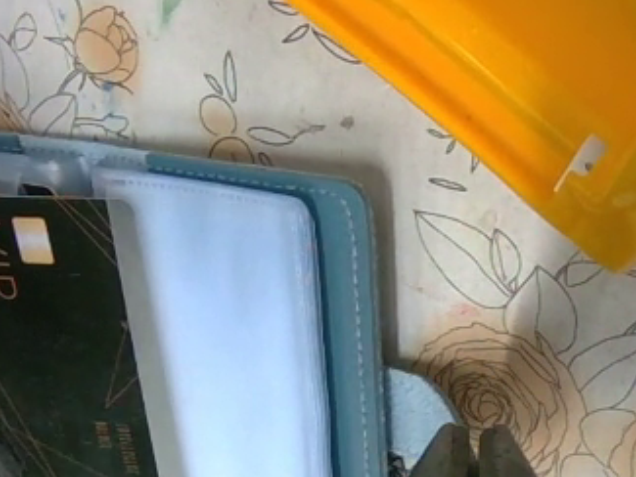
How far is the spot at <216, 106> from me, looking through this camera, in cm?
Answer: 19.2
Looking at this photo, what's the depth of the spot at <525, 71>, in cm?
Answer: 10.4
Find the real distance, not the image one, between the spot at <175, 274> and the spot at <216, 106>. (Unit: cm)
Answer: 3.8
For this image, determine the depth of the spot at <226, 438>. (Unit: cm)
Answer: 20.6
Guess how far the spot at <47, 321> is from the lens. (Unit: cm)
Answer: 21.6
Is the spot at <83, 217> less than 40 cm out from the lens?
Answer: Yes.
